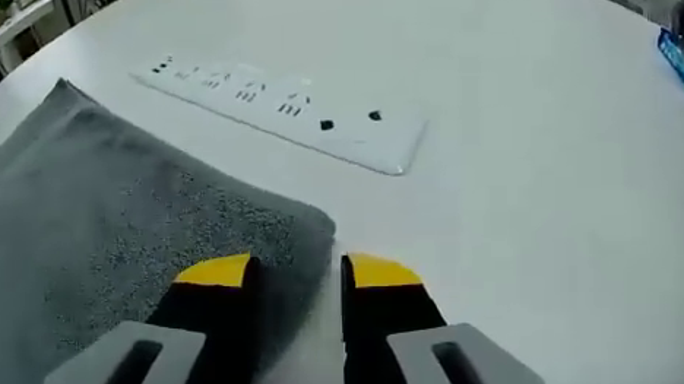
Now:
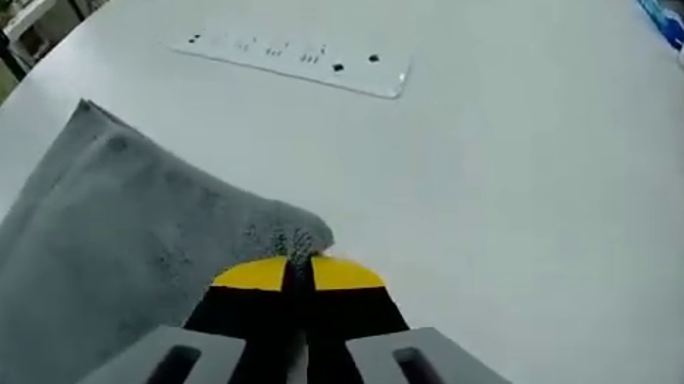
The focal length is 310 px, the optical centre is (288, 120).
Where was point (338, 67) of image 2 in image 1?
[327, 125]
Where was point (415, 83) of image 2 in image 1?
[429, 156]
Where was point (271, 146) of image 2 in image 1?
hidden
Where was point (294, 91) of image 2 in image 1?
[265, 152]
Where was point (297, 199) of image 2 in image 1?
hidden
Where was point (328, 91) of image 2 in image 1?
[311, 156]
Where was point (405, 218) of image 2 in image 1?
hidden
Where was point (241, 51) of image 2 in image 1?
[209, 90]
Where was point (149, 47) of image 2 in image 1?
[113, 71]
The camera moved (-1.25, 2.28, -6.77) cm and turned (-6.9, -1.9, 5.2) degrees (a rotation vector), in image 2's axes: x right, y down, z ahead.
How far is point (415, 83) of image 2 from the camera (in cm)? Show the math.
Match in image 1: (429, 156)
Lens distortion: too large to triangulate
Estimated depth ≈ 24.0 cm
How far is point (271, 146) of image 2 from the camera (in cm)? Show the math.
Match in image 1: hidden, so can't triangulate
Estimated depth ≈ 23.4 cm
